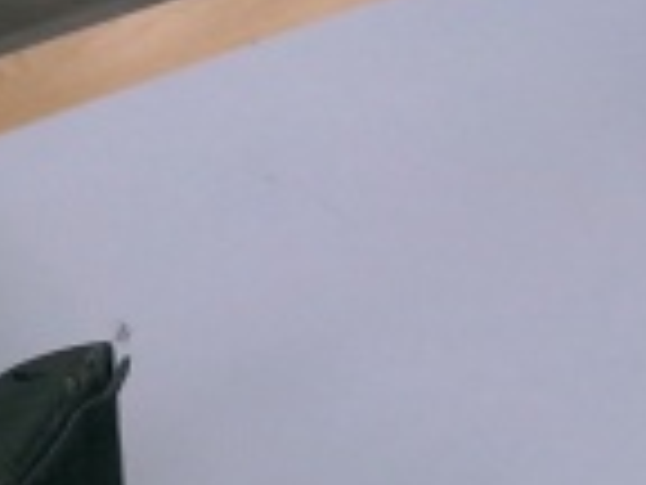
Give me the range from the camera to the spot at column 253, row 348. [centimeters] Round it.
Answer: I'd say 34 cm.
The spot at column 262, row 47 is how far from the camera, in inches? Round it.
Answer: Roughly 19 in from the viewpoint.
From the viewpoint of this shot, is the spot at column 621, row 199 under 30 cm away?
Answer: no
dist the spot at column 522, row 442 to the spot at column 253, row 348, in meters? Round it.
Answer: Looks like 0.10 m.
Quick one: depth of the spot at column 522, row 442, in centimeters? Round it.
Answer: Close to 31 cm.
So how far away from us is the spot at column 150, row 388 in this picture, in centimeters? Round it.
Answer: That's 33 cm.
